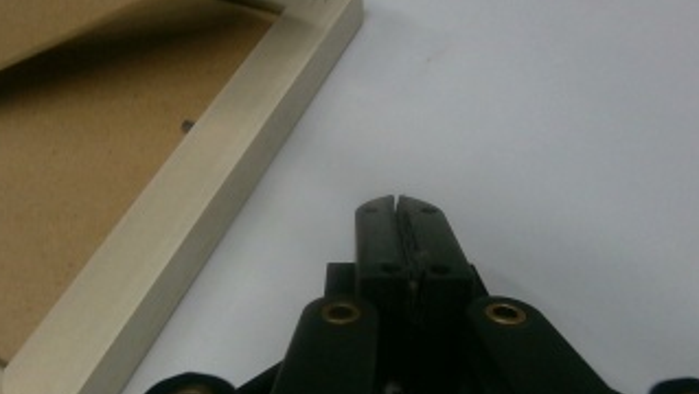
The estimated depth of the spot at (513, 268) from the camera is 15 cm.
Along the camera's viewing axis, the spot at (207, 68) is 19 cm out.
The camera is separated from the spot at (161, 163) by 17 cm.
